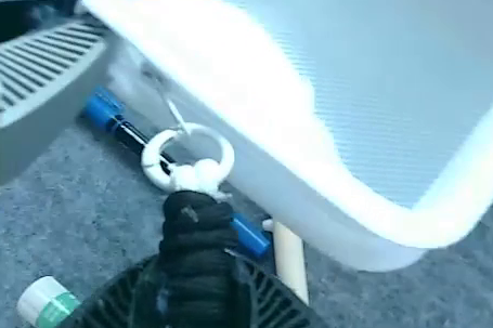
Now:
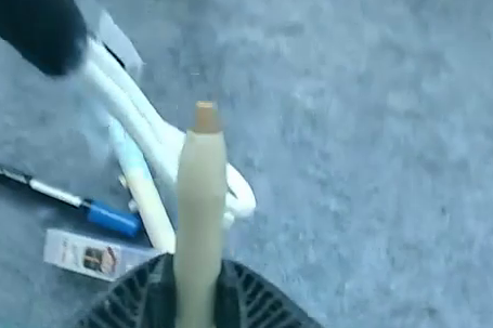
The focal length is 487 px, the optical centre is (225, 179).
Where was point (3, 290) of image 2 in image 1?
[99, 259]
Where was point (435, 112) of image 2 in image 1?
out of view
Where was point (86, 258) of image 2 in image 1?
hidden
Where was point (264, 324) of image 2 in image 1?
on the gripper
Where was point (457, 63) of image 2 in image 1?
out of view
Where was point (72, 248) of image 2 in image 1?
hidden
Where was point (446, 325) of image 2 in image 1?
out of view
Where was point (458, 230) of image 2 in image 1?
out of view
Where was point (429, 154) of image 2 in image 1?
out of view
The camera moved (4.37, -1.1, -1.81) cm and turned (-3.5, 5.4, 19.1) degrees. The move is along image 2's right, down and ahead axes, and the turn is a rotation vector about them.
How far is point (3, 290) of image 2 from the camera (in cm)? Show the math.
Same point in image 1: (99, 259)
Lens distortion: small
With the camera's turn undone = (99, 259) rotated by (3.5, -5.4, -19.1) degrees = (80, 276)
Disparity in x = 80 - 3 = 77 px
Pixels from centre = 80 - 225 = -145 px
Depth = (focal length * move right - pixels from centre * move ahead) / disparity = (487 * 4.37 - (-145) * (-1.81)) / 77 = (2128.19 - 262.45) / 77 = 1865.74 / 77 = 24.2 cm
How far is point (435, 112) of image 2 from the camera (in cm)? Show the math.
Same point in image 1: out of view, so can't triangulate
Estimated depth: about 22.9 cm
